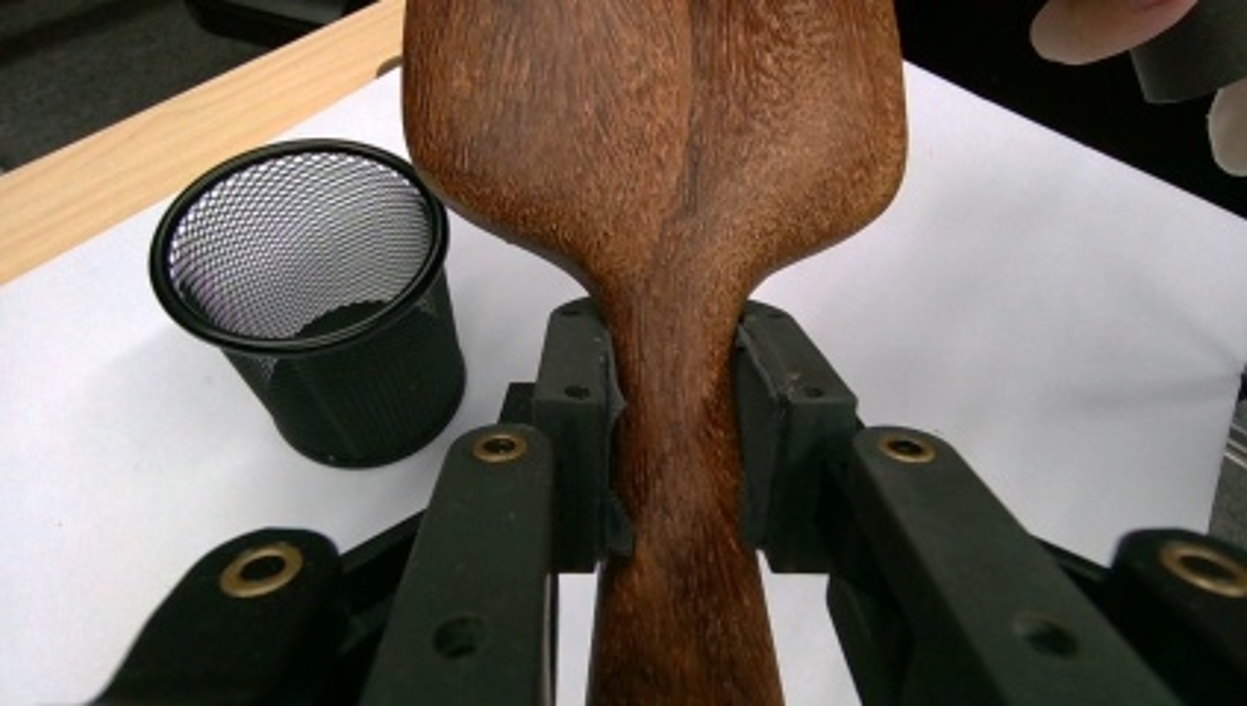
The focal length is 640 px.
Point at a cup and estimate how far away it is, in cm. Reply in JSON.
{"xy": [301, 242], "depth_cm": 25.3}
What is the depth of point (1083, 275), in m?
0.369
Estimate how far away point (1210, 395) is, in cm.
33.2
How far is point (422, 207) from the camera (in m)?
0.226
